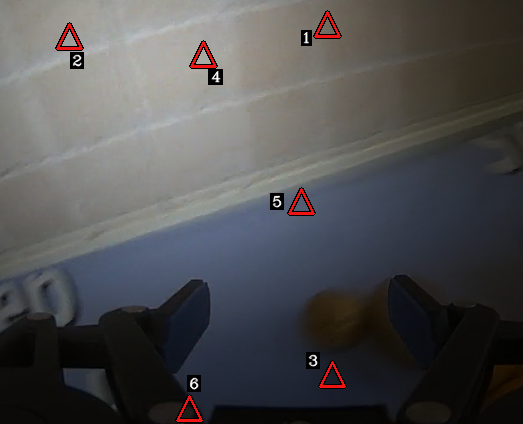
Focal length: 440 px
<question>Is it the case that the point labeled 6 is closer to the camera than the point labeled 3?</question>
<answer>Yes</answer>
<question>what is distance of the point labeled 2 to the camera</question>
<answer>0.260 m</answer>
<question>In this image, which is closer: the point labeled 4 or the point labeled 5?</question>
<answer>The point labeled 4</answer>
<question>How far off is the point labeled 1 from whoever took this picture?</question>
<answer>0.316 m</answer>
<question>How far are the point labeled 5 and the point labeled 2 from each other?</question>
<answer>0.233 m</answer>
